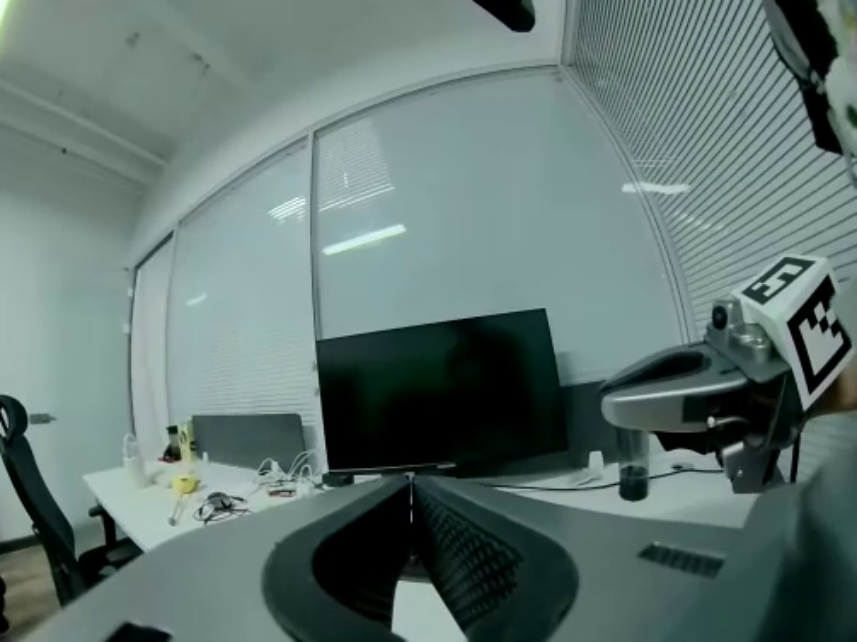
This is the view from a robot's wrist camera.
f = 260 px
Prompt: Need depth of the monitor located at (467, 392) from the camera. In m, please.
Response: 0.604 meters

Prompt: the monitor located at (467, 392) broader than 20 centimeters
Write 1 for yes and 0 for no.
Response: 1

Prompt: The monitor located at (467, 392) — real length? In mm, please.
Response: 599 millimeters

